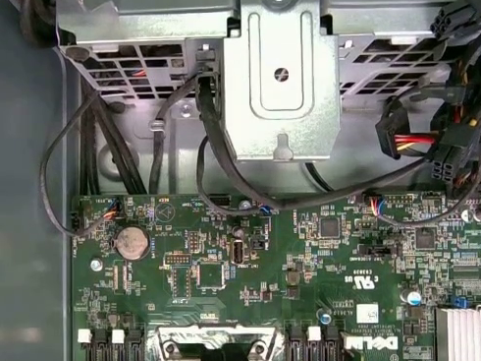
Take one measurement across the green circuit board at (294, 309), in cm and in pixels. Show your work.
Physical size: about 22.5 cm
Edge pixels: (72, 300), (433, 315)
Size in pixels = sqrt((433 - 72)^2 + (315 - 300)^2) = 361 px
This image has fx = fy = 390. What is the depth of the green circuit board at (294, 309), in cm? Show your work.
Depth = focal length * physical size / size in pixels = 390 * 22.5 / 361 = 24.3 cm
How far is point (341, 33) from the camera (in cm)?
16.4
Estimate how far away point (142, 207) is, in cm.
24.6
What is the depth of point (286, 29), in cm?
16.2
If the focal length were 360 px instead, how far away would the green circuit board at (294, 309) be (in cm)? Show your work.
Depth = focal length * physical size / size in pixels = 360 * 22.5 / 361 = 22.4 cm
